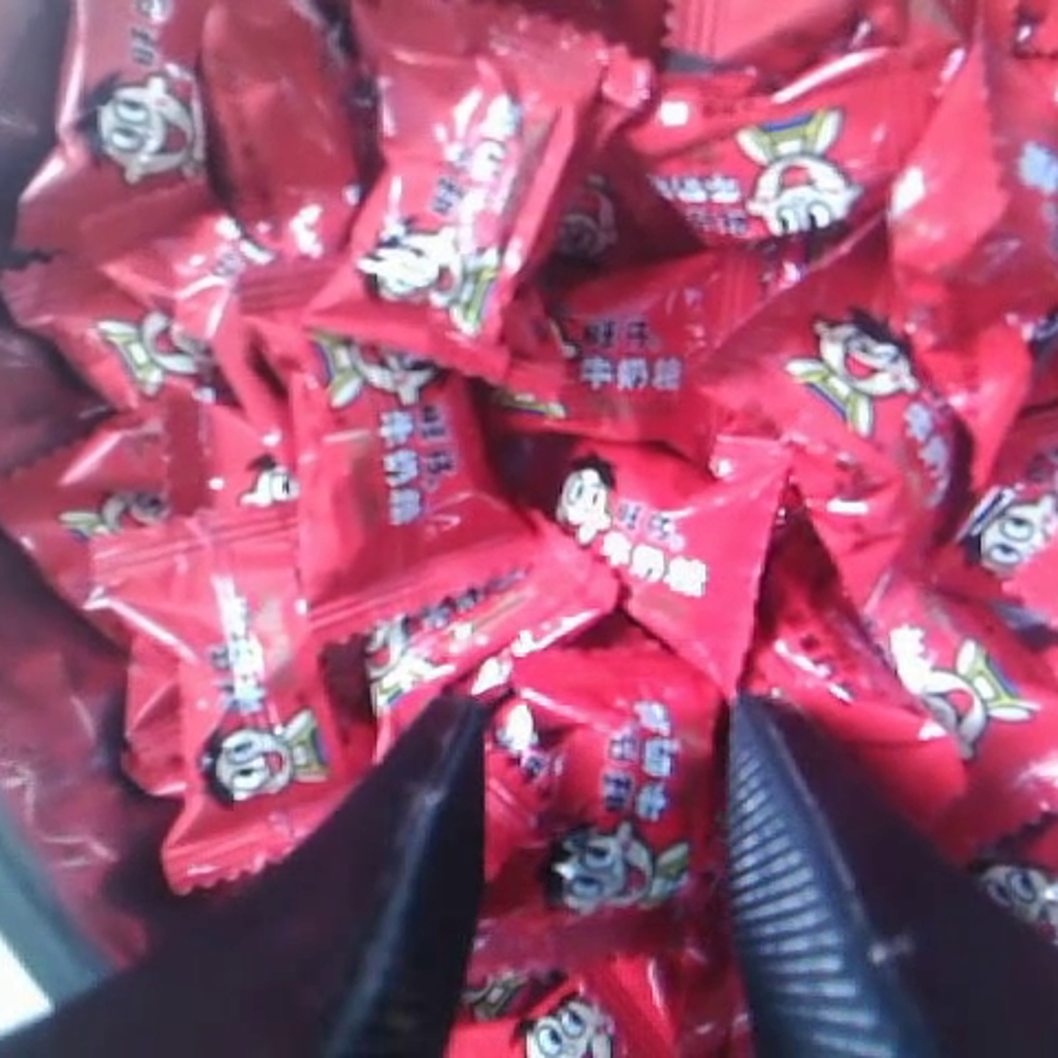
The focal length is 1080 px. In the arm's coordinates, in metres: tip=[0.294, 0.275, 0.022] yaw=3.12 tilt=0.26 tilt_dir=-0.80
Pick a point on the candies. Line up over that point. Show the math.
Candies: at (613, 847)
Where the gripper would land: (609, 771)
Offset right in the image ≈ 0.000 m
Offset up in the image ≈ -0.009 m
Image right, in the arm's axes = (cos(yaw), sin(yaw)) = (cos(3.12), sin(3.12)) = (-1.000, 0.022)
Image up, in the arm's axes = (-sin(yaw), cos(yaw)) = (-0.022, -1.000)
Move = offset right · image right + offset up · image up = 0.000 · (-1.000, 0.022) + (-0.009) · (-0.022, -1.000) = (0.000, 0.009) m
Goal = tip + move = (0.294, 0.275) + (0.000, 0.009) = (0.294, 0.284) m
Distance to move = √(0.000² + 0.009²) = 0.009 m
Lined up already (within 0.02 m)? 0.009 < 0.02, so yes
